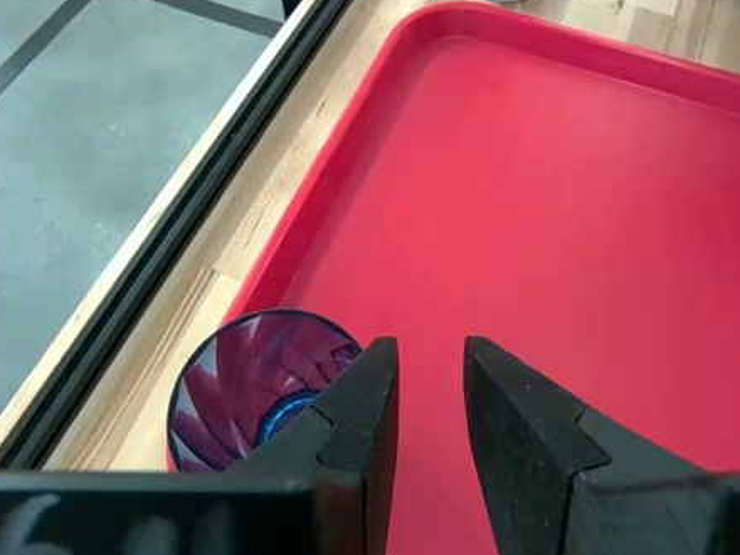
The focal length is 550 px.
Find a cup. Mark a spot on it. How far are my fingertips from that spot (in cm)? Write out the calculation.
Where the fingertips would meet: at (438, 364), depth ≈ 11.0 cm
Cup: at (251, 389), depth ≈ 25.5 cm
Ahead = object depth - fingertip depth = 25.5 - 11.0 = 14.5 cm
Right of the fingertips ≈ -7.4 cm
Down from the fingertips ≈ 3.7 cm
Distance = √(ahead² + right² + down²) = √(14.5² + (-7.4)² + 3.7²) = 16.7 cm
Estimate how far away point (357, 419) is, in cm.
7.0
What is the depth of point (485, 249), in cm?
38.9
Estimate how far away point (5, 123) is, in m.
1.55
